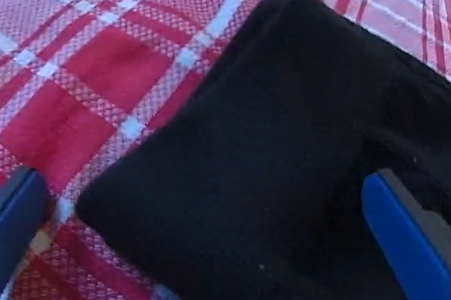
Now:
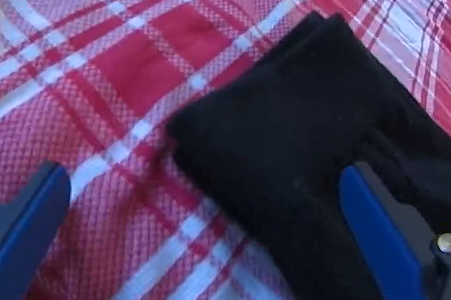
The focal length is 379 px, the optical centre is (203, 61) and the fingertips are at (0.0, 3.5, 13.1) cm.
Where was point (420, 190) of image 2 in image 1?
[450, 190]
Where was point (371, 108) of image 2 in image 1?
[373, 99]
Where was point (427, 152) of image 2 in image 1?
out of view
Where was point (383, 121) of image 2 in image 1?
[392, 111]
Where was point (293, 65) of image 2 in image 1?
[257, 69]
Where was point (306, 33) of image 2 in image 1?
[262, 24]
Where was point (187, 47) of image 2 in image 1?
[114, 86]
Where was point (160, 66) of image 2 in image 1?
[80, 121]
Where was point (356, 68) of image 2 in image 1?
[343, 50]
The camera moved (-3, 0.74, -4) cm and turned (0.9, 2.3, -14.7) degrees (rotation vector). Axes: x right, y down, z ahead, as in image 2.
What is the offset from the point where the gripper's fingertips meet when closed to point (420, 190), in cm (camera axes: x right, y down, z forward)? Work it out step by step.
Same point in image 1: (450, 190)
Lens distortion: too large to triangulate
Estimated depth ≈ 13.8 cm
Right of the camera ≈ 9.4 cm
Down from the camera ≈ 5.6 cm
Offset = (right, down, depth) - fingertips = (9.4, 5.6, 13.8) - (0.0, 3.5, 13.1) = (9.4, 2.1, 0.7) cm
Between the fingers? no
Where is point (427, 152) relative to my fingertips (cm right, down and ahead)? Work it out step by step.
Same point in image 1: out of view, so can't triangulate
Estimated depth ≈ 16.4 cm
Right of the camera ≈ 11.4 cm
Down from the camera ≈ 4.6 cm
Offset = (right, down, depth) - fingertips = (11.4, 4.6, 16.4) - (0.0, 3.5, 13.1) = (11.4, 1.1, 3.3) cm
Between the fingers? no
